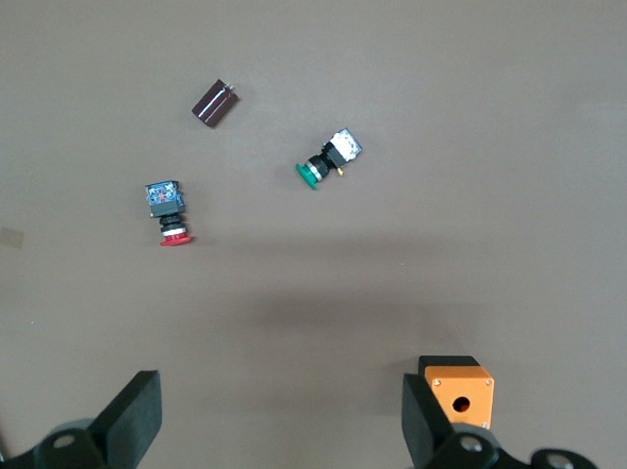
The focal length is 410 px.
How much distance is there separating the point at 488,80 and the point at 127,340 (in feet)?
1.90

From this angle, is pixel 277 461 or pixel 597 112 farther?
pixel 277 461

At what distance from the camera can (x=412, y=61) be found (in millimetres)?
502

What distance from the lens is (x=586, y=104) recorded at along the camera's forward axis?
51.4 centimetres

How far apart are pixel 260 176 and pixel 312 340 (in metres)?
0.23

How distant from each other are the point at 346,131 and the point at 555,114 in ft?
0.88

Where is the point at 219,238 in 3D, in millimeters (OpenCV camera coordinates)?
(-122, 5, 536)

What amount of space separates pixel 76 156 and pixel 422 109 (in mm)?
440

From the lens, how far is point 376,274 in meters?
0.55

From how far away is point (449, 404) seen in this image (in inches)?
20.23

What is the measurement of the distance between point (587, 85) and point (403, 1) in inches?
9.94

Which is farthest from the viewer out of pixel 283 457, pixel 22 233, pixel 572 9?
pixel 283 457

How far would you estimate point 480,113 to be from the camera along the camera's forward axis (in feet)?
1.69

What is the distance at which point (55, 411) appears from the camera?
571mm

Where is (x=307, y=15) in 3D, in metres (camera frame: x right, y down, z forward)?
(-0.008, -0.264, 0.492)

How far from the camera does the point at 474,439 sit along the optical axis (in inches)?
4.16

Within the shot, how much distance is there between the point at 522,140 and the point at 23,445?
0.80 meters

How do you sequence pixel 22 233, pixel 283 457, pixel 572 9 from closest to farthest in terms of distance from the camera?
pixel 572 9
pixel 22 233
pixel 283 457

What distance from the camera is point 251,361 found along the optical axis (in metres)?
0.56

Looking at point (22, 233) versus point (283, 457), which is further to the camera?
point (283, 457)

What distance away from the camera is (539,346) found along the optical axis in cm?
56.6

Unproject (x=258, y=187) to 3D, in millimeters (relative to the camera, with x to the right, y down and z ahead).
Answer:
(-71, -60, 526)
